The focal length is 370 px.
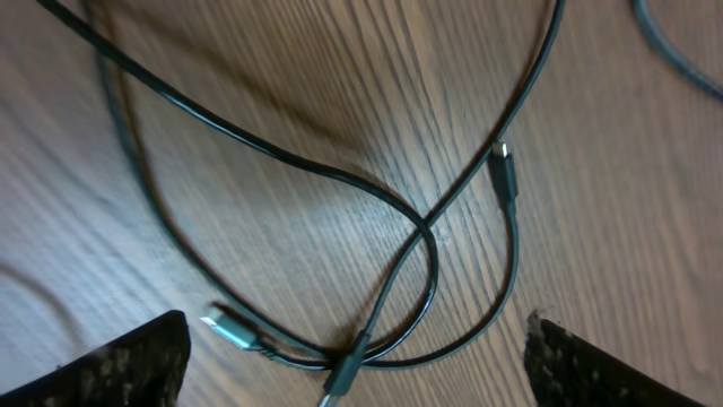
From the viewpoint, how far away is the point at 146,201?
0.170 meters

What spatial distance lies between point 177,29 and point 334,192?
9.7 centimetres

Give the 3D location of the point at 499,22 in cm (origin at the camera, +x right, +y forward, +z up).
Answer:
(6.4, 17.0, 8.5)

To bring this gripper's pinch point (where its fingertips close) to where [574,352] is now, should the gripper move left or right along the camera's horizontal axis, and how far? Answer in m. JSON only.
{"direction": "right", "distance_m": 0.045}

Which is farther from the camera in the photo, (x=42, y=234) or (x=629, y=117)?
(x=629, y=117)

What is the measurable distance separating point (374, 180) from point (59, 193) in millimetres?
144

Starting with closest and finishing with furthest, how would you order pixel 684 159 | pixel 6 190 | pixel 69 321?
pixel 6 190
pixel 69 321
pixel 684 159

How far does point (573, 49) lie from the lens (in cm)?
18.0

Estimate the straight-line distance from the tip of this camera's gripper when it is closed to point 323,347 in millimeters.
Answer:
125

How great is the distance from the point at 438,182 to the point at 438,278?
0.183 ft

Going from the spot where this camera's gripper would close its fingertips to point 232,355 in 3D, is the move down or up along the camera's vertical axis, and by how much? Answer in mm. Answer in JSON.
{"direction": "down", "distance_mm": 49}

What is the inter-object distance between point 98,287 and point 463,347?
20.2 centimetres

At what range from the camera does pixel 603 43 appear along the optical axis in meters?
0.181

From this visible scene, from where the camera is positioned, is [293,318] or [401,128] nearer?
[401,128]

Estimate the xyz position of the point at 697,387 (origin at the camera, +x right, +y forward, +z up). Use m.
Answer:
(0.249, 0.271, -0.136)

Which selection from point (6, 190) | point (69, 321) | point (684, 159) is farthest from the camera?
point (684, 159)

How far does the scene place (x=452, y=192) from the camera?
192 mm

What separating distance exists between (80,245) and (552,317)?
0.864ft

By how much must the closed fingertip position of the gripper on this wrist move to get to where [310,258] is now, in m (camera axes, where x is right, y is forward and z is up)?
(-0.027, 0.096, 0.006)

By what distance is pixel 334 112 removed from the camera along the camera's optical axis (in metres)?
0.171

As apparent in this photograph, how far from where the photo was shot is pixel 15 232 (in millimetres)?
165

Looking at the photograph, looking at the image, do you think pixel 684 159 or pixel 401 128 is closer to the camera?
pixel 401 128

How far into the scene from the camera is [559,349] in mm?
80

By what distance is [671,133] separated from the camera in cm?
20.3

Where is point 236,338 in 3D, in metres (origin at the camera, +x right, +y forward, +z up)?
(-0.067, 0.195, -0.071)

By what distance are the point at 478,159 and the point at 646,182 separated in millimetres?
107

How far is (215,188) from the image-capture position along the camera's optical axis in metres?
0.173
